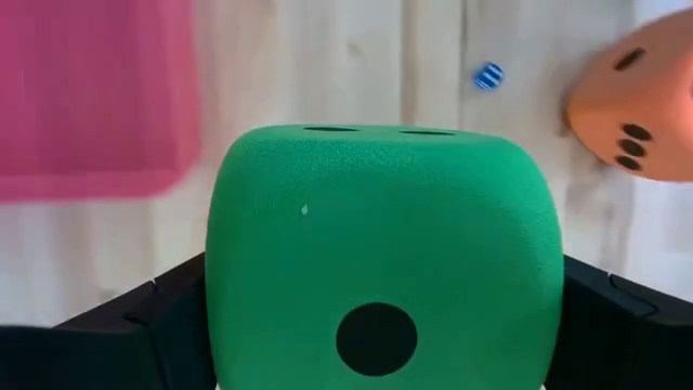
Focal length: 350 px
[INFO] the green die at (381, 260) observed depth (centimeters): 6.7
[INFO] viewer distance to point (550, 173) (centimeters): 27.0
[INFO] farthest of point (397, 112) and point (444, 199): point (397, 112)
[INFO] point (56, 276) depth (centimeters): 24.9
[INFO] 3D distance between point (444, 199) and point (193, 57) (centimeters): 22.9
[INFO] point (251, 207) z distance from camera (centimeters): 6.6
